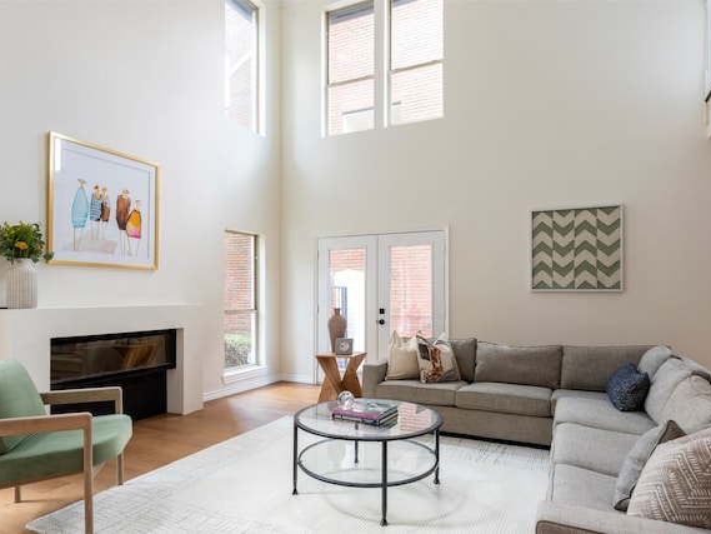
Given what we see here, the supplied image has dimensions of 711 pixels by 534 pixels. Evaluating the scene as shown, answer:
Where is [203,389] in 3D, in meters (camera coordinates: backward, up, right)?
(-5.37, -1.33, -1.65)

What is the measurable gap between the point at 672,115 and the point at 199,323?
5119 mm

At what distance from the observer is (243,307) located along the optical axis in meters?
6.29

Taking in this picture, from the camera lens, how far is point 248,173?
6.20 meters

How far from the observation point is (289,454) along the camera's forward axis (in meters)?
3.73

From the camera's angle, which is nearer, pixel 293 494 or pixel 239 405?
pixel 293 494

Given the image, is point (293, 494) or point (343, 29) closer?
point (293, 494)

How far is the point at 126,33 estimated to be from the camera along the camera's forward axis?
4.67 m

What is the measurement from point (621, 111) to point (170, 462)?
16.8 feet

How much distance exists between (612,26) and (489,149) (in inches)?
64.6

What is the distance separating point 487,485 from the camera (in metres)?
3.14

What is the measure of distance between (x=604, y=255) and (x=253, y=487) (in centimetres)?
390

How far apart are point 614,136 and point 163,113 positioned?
455 centimetres

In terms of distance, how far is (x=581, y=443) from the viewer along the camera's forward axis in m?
2.69

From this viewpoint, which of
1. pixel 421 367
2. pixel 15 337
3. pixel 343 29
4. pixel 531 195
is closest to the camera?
pixel 15 337

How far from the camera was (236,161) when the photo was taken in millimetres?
6021

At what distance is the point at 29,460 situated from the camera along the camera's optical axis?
248cm

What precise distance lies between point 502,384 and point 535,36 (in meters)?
3.68

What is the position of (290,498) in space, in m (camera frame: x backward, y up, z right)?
(-2.97, -1.39, -0.39)

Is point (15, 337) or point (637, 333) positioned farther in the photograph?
point (637, 333)

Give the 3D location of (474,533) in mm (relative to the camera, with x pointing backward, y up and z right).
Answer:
(-2546, -1372, 612)

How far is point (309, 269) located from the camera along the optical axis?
21.4 ft

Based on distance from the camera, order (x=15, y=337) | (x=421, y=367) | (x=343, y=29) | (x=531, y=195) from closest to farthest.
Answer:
(x=15, y=337) < (x=421, y=367) < (x=531, y=195) < (x=343, y=29)
